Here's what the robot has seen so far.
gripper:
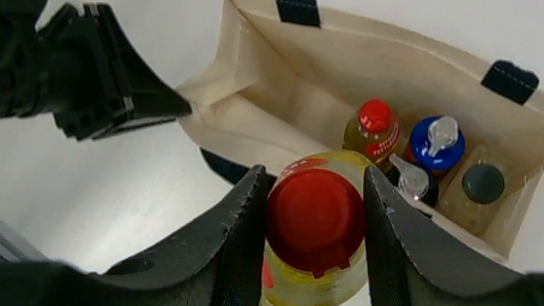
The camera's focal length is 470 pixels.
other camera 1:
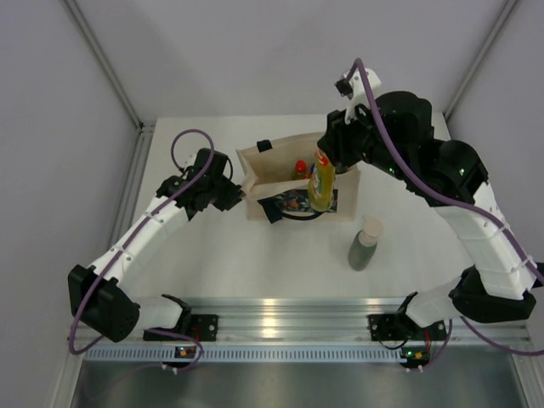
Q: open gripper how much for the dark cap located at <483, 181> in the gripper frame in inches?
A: ~1.4 inches
